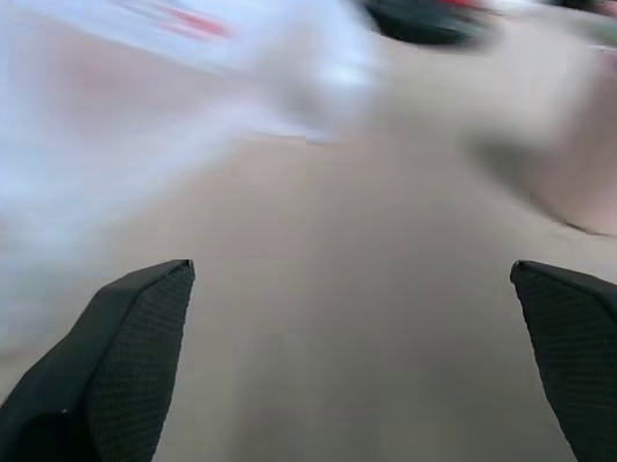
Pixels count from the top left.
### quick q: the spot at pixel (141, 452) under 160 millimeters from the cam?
yes

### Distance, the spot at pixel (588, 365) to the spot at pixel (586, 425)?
roughly 1.0 centimeters

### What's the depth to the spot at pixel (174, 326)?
roughly 9.0 centimeters

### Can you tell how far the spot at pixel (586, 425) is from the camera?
roughly 7.4 centimeters

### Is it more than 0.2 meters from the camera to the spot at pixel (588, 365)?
no

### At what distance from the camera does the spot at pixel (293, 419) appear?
roughly 15.3 centimeters

